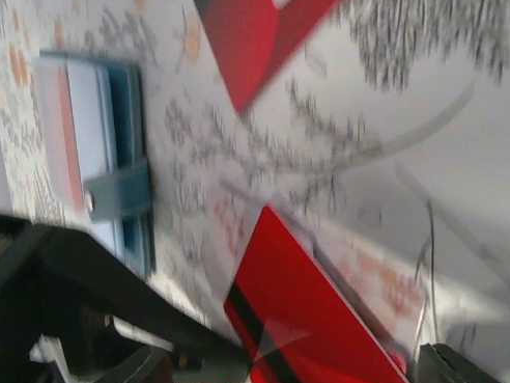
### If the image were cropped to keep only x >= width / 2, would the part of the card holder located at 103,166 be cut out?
yes

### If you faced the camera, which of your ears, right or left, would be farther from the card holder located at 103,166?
left

